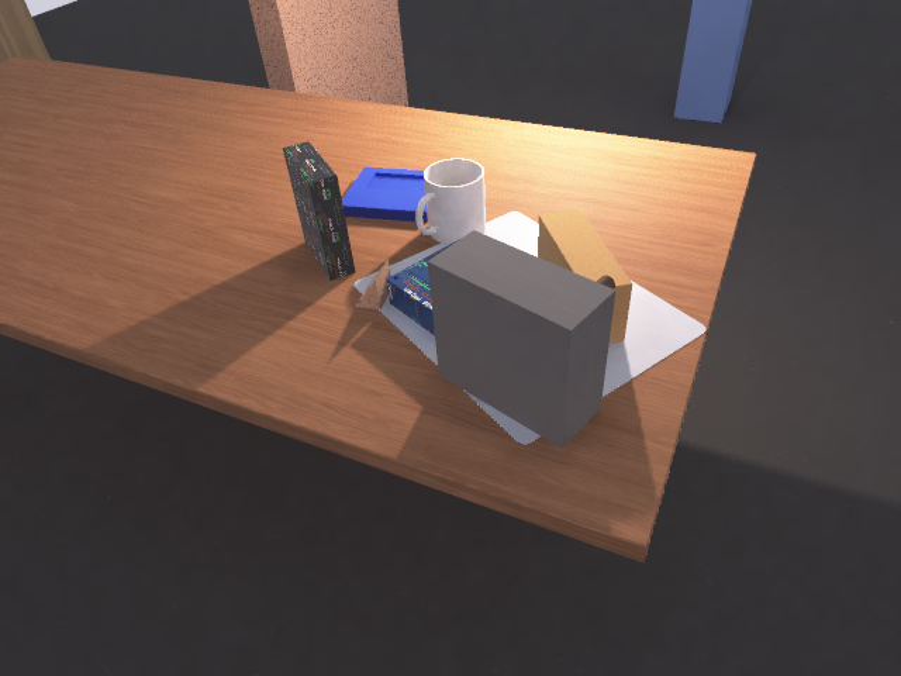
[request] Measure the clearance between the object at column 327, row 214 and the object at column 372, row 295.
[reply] Around 1.6 inches.
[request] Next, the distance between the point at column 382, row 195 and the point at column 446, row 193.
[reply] Around 7.3 inches.
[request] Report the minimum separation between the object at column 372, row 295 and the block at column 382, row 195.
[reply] Around 7.0 inches.
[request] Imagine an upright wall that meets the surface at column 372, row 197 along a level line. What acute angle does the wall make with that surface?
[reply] Around 90 deg.
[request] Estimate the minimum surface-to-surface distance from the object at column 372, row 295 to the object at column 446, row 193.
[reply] Around 3.8 inches.
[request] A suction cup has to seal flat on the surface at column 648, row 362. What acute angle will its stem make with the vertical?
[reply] Around 2 deg.
